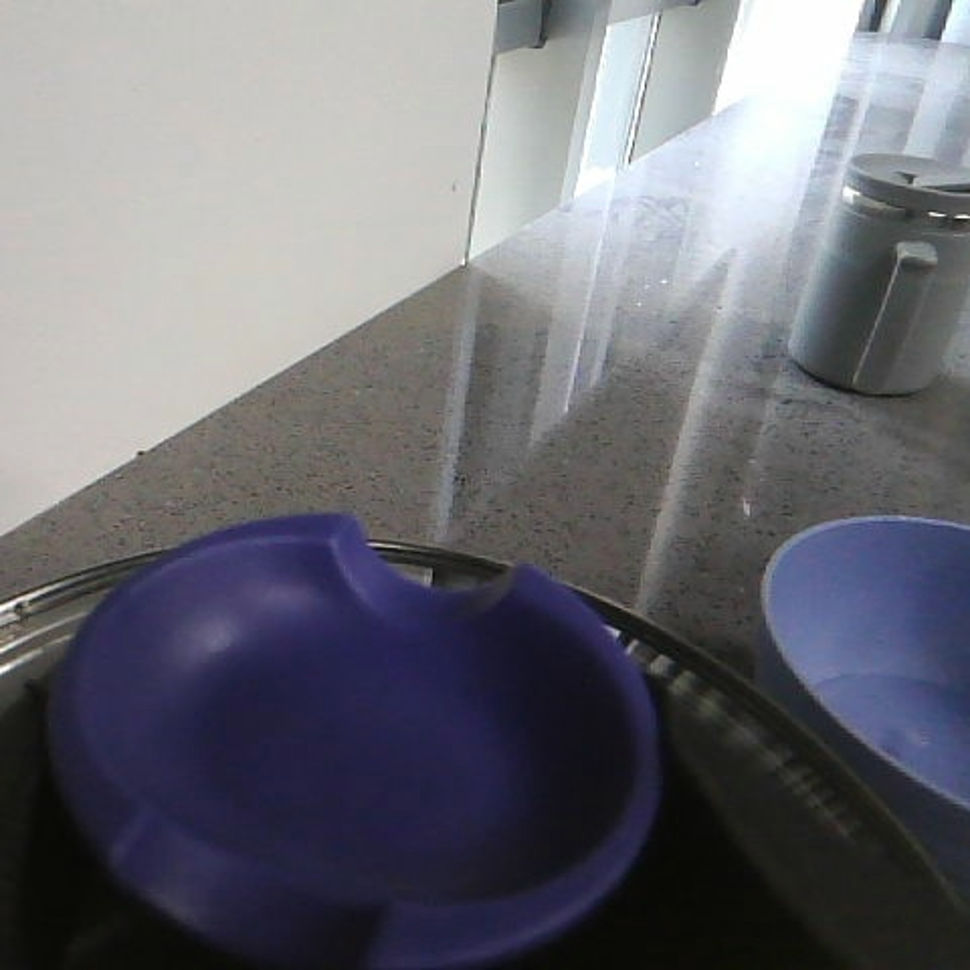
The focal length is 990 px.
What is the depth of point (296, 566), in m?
0.115
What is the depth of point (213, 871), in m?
0.080
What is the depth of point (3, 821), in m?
0.093
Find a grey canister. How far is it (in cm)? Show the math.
Location: (892, 273)
Edges: (851, 389), (933, 161)
Size in the image = √((933 − 851)² + (389 − 161)²) = 242 px
Real size ≈ 13.9 cm
Depth = focal length × real size / size in the image = 990 × 13.9 / 242 = 56.9 cm
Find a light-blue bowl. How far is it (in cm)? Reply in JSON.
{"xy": [884, 607], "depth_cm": 37.2}
